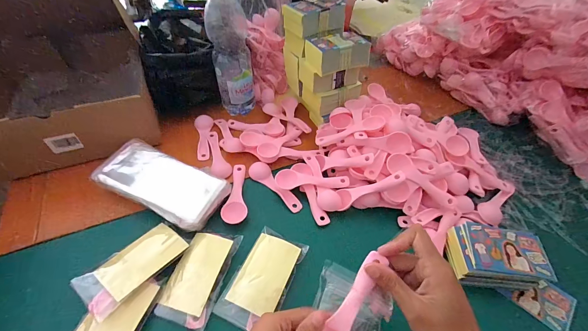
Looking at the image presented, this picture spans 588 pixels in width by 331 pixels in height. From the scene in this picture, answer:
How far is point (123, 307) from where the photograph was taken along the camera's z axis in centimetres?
30.1

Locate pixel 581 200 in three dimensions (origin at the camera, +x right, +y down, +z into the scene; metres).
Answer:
(0.459, 0.055, 0.436)

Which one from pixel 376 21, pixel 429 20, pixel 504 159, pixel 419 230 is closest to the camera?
pixel 419 230

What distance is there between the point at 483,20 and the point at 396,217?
40.7 cm

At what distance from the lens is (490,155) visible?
496mm

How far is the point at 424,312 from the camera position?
221 mm

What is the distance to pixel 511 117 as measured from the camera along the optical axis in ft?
1.73

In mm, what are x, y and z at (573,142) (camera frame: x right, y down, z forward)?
(474, -40, 464)

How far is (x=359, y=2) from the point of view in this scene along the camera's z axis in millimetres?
941

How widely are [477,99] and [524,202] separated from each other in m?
0.24

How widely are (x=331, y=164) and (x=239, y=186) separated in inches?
5.86

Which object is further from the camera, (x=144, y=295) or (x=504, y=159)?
(x=504, y=159)

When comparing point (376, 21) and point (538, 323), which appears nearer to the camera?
point (538, 323)

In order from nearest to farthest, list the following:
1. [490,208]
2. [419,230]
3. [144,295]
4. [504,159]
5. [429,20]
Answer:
[419,230], [144,295], [490,208], [504,159], [429,20]

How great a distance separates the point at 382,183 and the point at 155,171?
1.099 feet

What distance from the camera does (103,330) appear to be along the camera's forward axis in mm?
284

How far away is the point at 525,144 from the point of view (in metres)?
0.51

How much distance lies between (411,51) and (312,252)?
1.744 feet

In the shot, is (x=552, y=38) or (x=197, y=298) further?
(x=552, y=38)

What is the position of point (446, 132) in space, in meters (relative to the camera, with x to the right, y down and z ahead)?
(0.253, -0.055, 0.453)

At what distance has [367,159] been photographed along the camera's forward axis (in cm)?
41.3

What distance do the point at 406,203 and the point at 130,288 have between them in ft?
1.20

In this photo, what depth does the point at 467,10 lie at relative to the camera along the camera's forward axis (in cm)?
51.8
